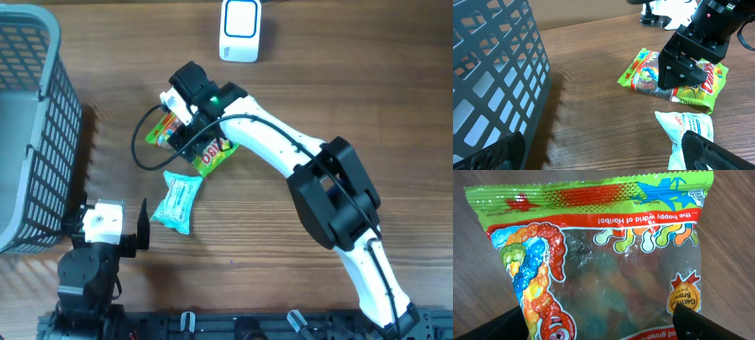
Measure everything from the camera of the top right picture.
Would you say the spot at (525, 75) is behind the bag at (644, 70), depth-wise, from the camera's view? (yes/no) no
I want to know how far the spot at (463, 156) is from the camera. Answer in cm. 12.3 cm
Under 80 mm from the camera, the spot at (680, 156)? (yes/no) no
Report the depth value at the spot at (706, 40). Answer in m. 0.197 m
